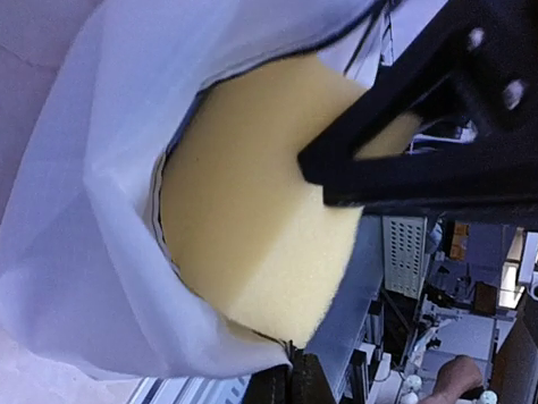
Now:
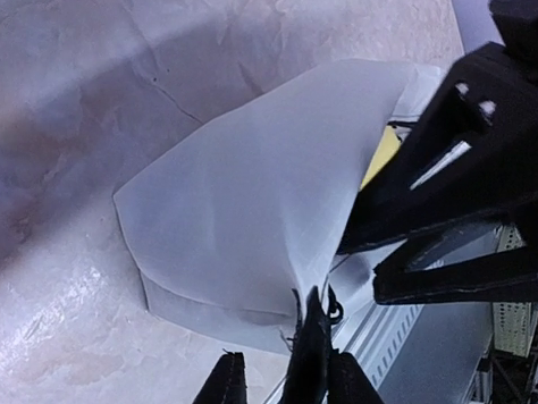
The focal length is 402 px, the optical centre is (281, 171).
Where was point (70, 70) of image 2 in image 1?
out of view
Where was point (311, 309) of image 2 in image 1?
moved
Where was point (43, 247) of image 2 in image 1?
out of view
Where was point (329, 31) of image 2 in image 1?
out of view
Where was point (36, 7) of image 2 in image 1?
out of view
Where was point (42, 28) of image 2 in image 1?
out of view
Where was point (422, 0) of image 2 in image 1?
out of view
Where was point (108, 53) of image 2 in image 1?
out of view
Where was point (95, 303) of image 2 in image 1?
out of view
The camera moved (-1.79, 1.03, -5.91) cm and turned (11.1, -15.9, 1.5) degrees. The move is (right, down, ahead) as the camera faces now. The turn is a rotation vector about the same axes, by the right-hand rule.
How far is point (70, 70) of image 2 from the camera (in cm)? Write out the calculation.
Same point in image 1: out of view, so can't triangulate
Depth ≈ 14.4 cm
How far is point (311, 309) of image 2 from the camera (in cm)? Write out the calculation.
Same point in image 1: it moved, so can't triangulate
Depth ≈ 9.1 cm
